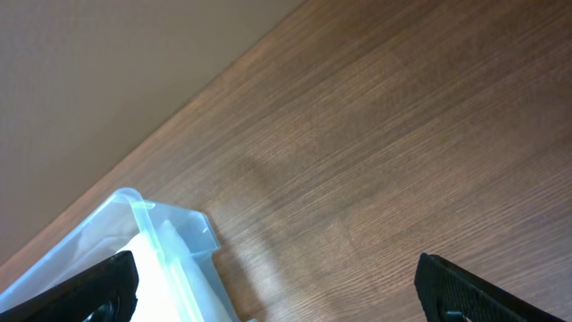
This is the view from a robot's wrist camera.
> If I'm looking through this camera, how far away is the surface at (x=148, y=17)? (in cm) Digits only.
33
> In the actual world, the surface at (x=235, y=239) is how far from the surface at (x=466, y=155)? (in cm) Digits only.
30
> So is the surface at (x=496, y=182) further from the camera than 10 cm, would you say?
yes
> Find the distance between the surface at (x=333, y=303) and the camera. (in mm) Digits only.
338
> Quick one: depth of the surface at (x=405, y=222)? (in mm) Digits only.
326
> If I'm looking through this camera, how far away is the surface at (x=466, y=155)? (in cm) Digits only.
31
